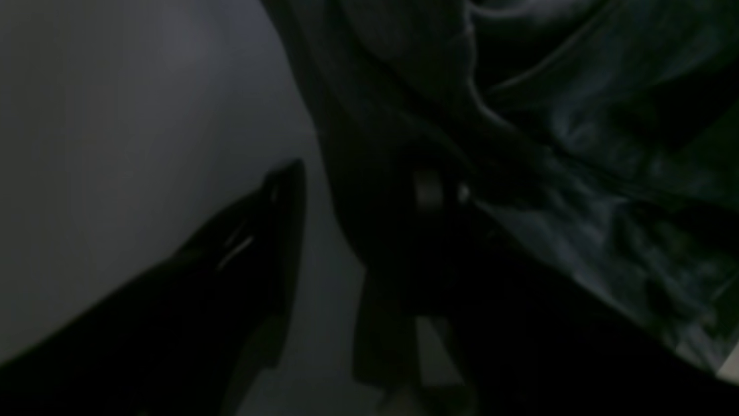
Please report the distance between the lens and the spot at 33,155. About 88 mm.
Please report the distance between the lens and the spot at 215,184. About 101 mm.
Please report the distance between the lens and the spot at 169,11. About 98 mm.
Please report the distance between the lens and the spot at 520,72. About 112 mm.
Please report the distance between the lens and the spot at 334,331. About 114 mm.
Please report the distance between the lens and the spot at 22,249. About 87 mm.
